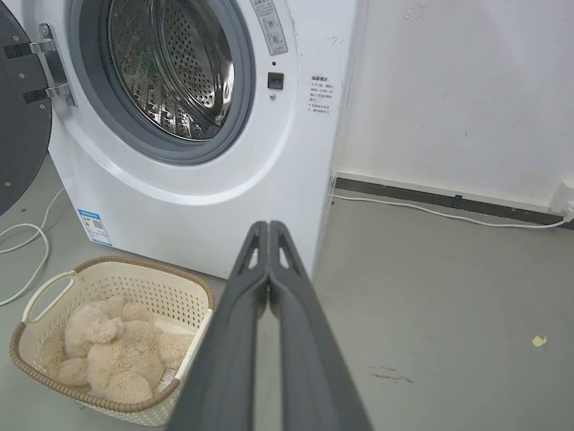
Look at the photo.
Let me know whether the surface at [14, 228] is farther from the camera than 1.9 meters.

no

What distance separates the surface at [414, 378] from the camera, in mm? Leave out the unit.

574

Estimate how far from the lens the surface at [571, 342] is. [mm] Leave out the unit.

643

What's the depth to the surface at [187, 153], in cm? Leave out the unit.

52.1

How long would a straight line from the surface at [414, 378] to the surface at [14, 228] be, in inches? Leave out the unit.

44.8

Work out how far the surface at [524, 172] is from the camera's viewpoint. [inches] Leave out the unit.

35.0

